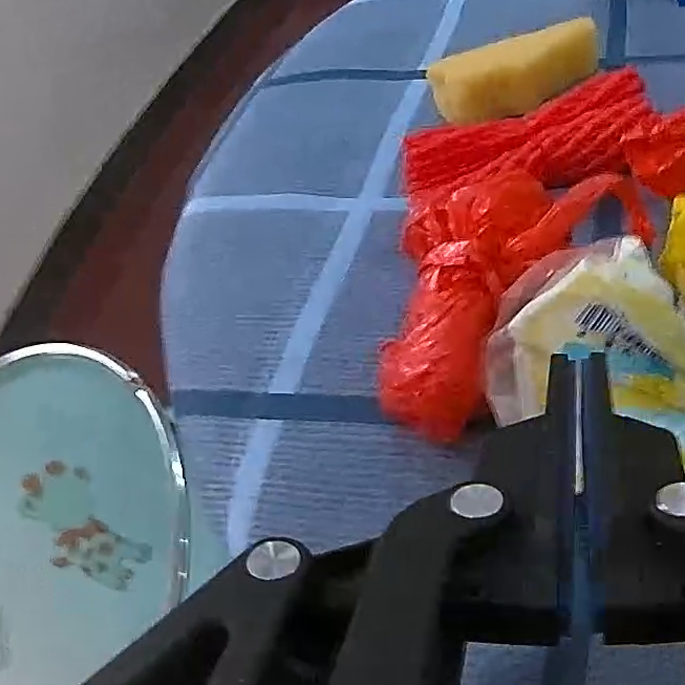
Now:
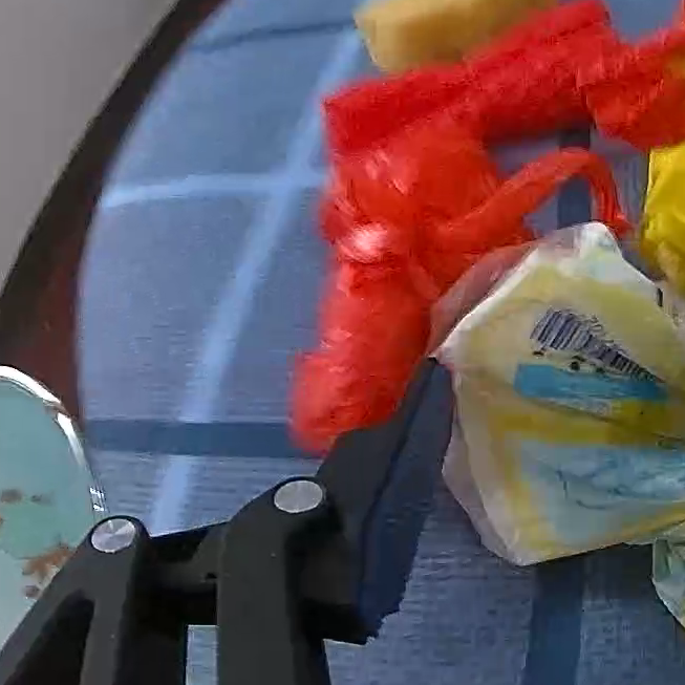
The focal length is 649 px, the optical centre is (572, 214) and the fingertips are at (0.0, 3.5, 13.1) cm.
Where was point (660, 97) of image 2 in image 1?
[683, 156]
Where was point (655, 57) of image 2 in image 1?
[681, 125]
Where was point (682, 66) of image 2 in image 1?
out of view
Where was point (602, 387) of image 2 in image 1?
[627, 363]
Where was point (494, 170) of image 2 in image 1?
[549, 199]
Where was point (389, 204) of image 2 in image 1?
[472, 224]
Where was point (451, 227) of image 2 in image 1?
[516, 241]
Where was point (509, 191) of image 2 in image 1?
[560, 208]
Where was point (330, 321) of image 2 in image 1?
[417, 313]
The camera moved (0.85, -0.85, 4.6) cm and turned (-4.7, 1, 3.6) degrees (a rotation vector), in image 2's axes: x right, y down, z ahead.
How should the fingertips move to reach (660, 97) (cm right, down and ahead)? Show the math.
Match in image 1: (683, 156)
Lens distortion: small
With the camera's turn undone = (683, 156) rotated by (4.7, -1, -3.6) degrees = (667, 95)
Disparity in x = 667 − 660 = 7 px, too small to triangulate
Depth by eye ≈ 14.5 cm
Right of the camera = (x − centre x) × depth / focal length = (660 − 572) × 14.5 / 649 = 2.0 cm
Down from the camera = (y − centre y) × depth / focal length = (97 − 214) × 14.5 / 649 = -2.6 cm
Offset = (right, down, depth) − fingertips = (2.0, -2.6, 14.5) − (0.0, 3.5, 13.1) = (2.0, -6.1, 1.4) cm
Is that point where the fingertips would close? no
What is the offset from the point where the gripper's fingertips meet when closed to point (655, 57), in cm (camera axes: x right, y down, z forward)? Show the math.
Match in image 1: (681, 125)
Lens distortion: small
With the camera's turn undone = (681, 125) rotated by (4.7, -1, -3.6) degrees = (663, 64)
Disparity in x = 663 − 655 = 8 px, too small to triangulate
Depth by eye ≈ 14.2 cm
Right of the camera = (x − centre x) × depth / focal length = (655 − 572) × 14.2 / 649 = 1.8 cm
Down from the camera = (y − centre y) × depth / focal length = (57 − 214) × 14.2 / 649 = -3.4 cm
Offset = (right, down, depth) − fingertips = (1.8, -3.4, 14.2) − (0.0, 3.5, 13.1) = (1.8, -6.9, 1.1) cm
Is that point where the fingertips would close? no
